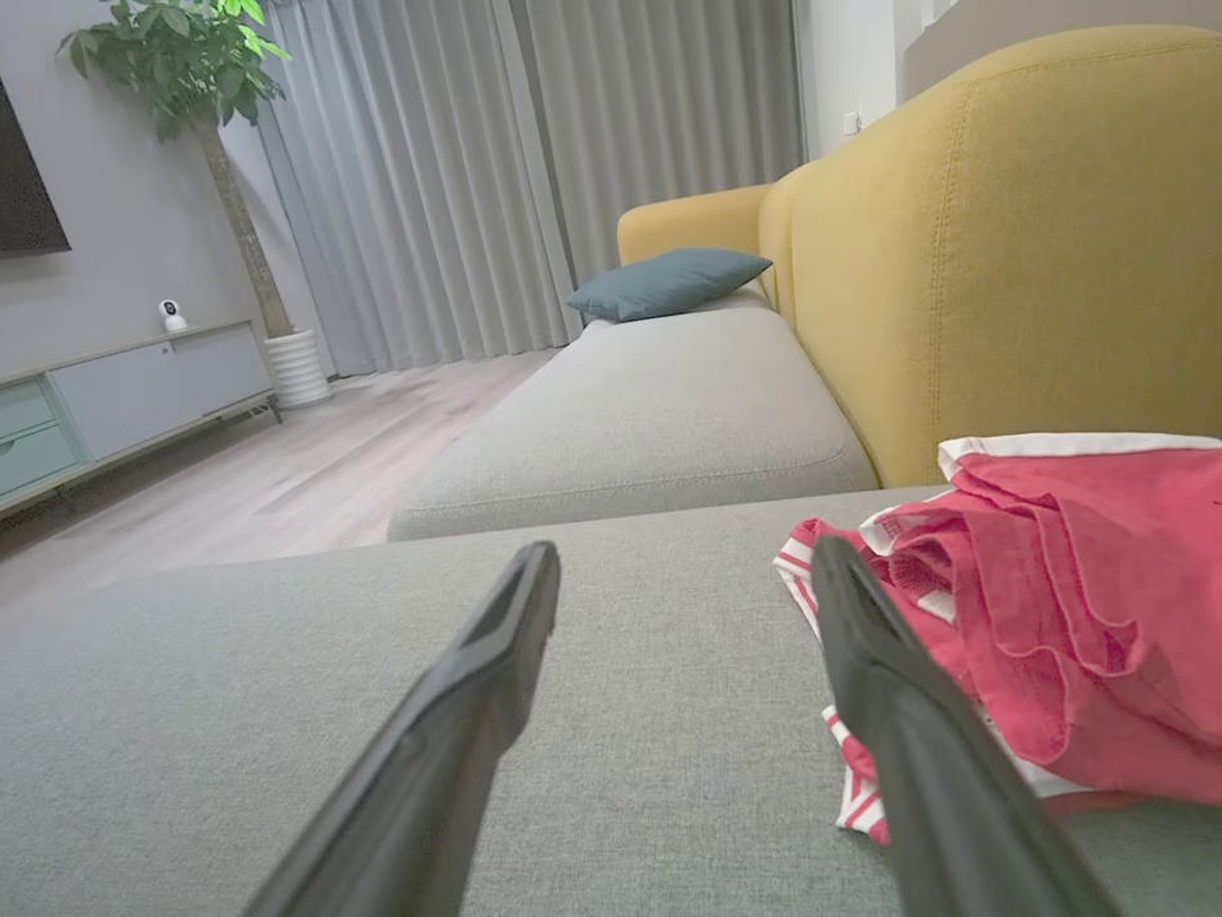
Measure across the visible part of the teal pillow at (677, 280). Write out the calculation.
Physical span ≈ 54.6 cm
Edge pixels: (581, 311), (757, 256)
Span in pixels = √((757 - 581)² + (311 - 256)²) = 184 px
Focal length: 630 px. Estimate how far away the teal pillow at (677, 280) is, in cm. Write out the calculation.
Depth = focal length × physical span / span in pixels = 630 × 54.6 / 184 = 186.9 cm
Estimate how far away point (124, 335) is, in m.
2.50
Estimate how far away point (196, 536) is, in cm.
172.5
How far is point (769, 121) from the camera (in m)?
3.42
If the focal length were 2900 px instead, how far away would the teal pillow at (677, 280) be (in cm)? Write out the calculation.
Depth = focal length × physical span / span in pixels = 2900 × 54.6 / 184 = 860.5 cm
